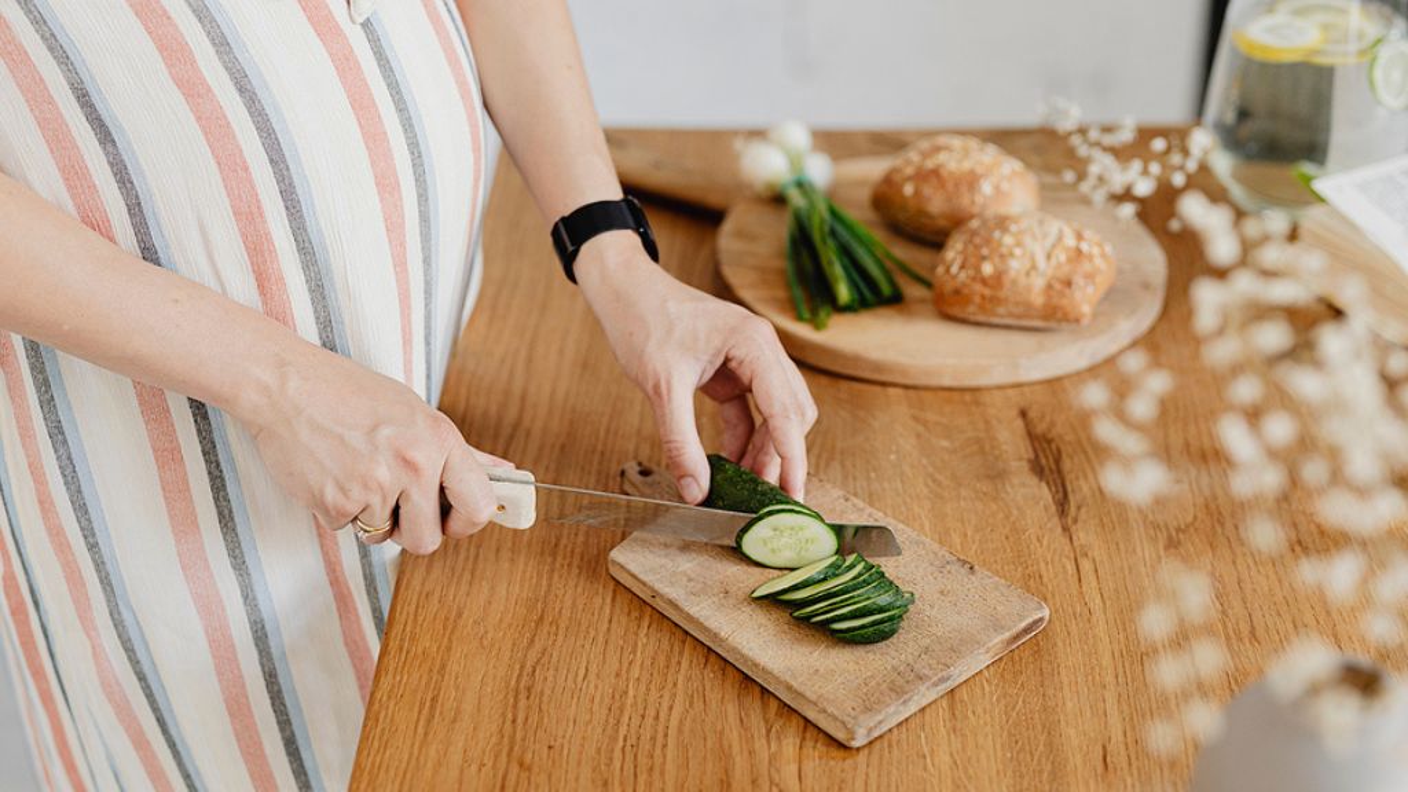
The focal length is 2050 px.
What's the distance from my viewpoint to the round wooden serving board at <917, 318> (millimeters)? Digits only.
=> 1242
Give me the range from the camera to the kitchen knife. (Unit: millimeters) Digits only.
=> 1055
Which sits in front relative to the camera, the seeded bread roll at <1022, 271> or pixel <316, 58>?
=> pixel <316, 58>
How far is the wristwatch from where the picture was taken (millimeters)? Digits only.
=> 1146
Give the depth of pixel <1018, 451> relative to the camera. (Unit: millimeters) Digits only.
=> 1142
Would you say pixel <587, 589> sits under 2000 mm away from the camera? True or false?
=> True
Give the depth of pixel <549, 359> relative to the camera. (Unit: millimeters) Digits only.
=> 1234
